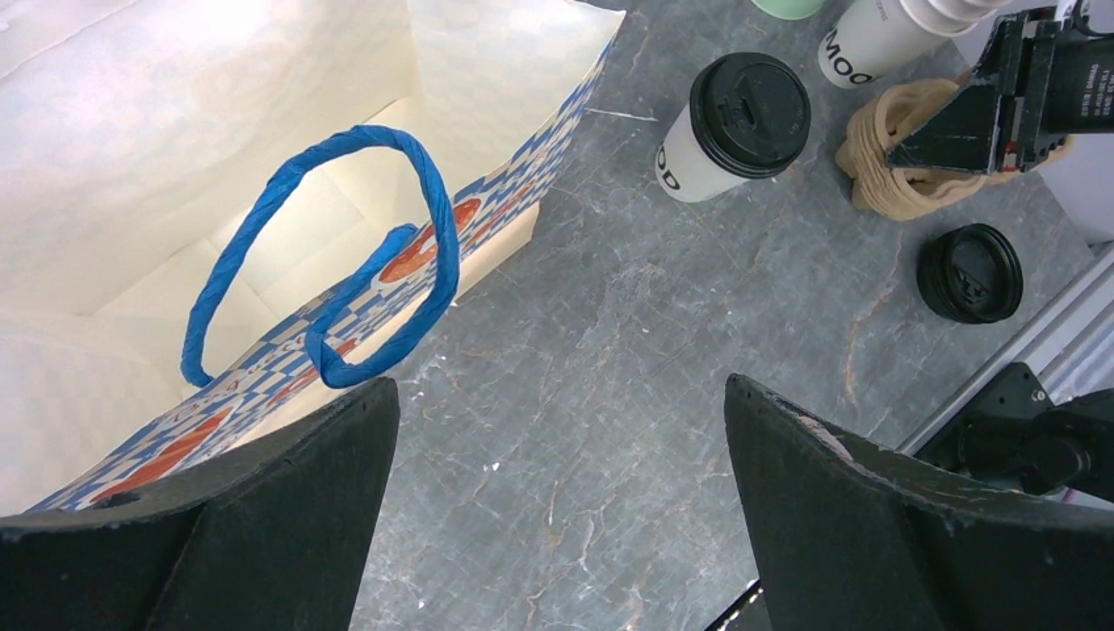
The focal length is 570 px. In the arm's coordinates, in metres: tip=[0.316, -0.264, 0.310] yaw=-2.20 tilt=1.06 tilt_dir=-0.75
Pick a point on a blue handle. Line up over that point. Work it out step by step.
Blue handle: pixel (342, 375)
Spot straight below the gripper: (480, 403)
Error right in the picture ≈ -0.052 m
Error up in the picture ≈ 0.002 m
Picture right, in the arm's axes = (cos(yaw), sin(yaw)) = (cos(-2.20), sin(-2.20)) = (-0.589, -0.808)
Picture up, in the arm's axes = (-sin(yaw), cos(yaw)) = (0.808, -0.589)
Move = error right * picture right + error up * picture up = -0.052 * (-0.589, -0.808) + 0.002 * (0.808, -0.589) = (0.032, 0.041) m
Goal = tip + move = (0.316, -0.264) + (0.032, 0.041) = (0.348, -0.223) m
Length of the move = sqrt(0.032^2 + 0.041^2) = 0.052 m
Lined up before the move (within 0.02 m)? 0.052 >= 0.02, so no
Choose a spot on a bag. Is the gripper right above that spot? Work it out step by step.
Bag: pixel (168, 97)
Spot straight below the gripper: (480, 403)
Error right in the picture ≈ -0.153 m
Error up in the picture ≈ 0.132 m
Picture right, in the arm's axes = (cos(yaw), sin(yaw)) = (cos(-2.20), sin(-2.20)) = (-0.589, -0.808)
Picture up, in the arm's axes = (-sin(yaw), cos(yaw)) = (0.808, -0.589)
Move = error right * picture right + error up * picture up = -0.153 * (-0.589, -0.808) + 0.132 * (0.808, -0.589) = (0.197, 0.046) m
Goal = tip + move = (0.316, -0.264) + (0.197, 0.046) = (0.513, -0.218) m
Length of the move = sqrt(0.197^2 + 0.046^2) = 0.202 m
Lined up (within 0.02 m)? 0.202 >= 0.02, so no
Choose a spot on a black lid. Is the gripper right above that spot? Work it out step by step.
Black lid: pixel (748, 99)
Spot straight below the gripper: (480, 403)
Error right in the picture ≈ 0.168 m
Error up in the picture ≈ 0.201 m
Picture right, in the arm's axes = (cos(yaw), sin(yaw)) = (cos(-2.20), sin(-2.20)) = (-0.589, -0.808)
Picture up, in the arm's axes = (-sin(yaw), cos(yaw)) = (0.808, -0.589)
Move = error right * picture right + error up * picture up = 0.168 * (-0.589, -0.808) + 0.201 * (0.808, -0.589) = (0.063, -0.254) m
Goal = tip + move = (0.316, -0.264) + (0.063, -0.254) = (0.379, -0.518) m
Length of the move = sqrt(0.063^2 + (-0.254)^2) = 0.262 m
Lined up (within 0.02 m)? 0.262 >= 0.02, so no
